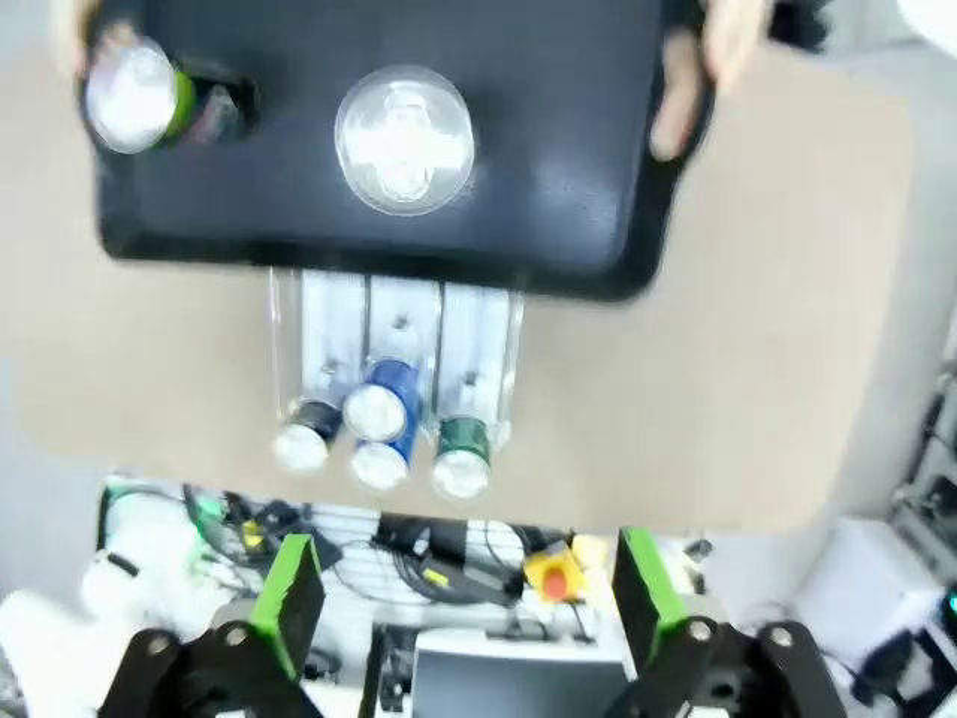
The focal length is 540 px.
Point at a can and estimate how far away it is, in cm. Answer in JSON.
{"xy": [377, 410], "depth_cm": 43.8}
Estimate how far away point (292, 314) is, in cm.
55.4
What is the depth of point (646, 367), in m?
0.57
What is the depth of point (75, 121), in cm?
46.3
